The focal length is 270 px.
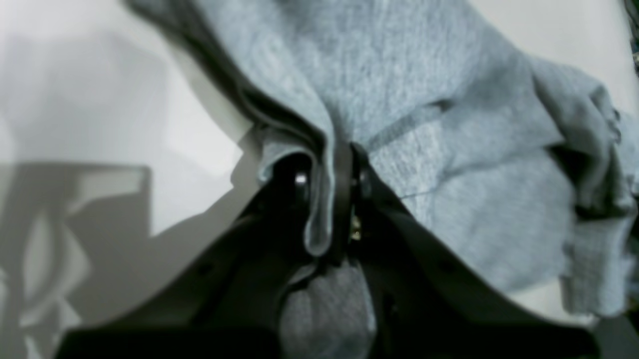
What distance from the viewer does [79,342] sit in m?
0.039

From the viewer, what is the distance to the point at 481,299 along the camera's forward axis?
0.054 m

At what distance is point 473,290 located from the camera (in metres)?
0.056

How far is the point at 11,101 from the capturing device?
0.095 metres

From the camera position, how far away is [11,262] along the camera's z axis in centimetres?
9.9
